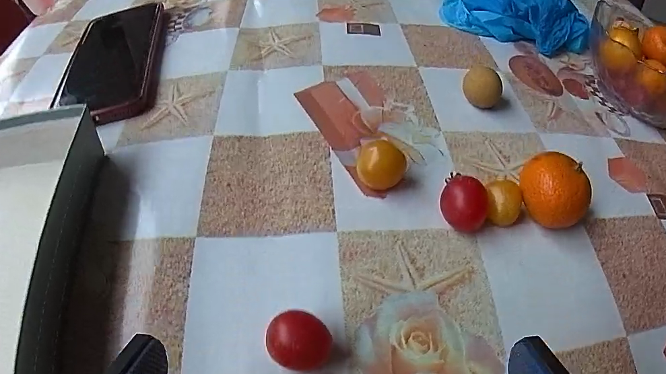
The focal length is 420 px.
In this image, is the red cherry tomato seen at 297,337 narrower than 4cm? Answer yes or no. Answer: Yes.
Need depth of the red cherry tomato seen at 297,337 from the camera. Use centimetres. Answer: 13.5cm.
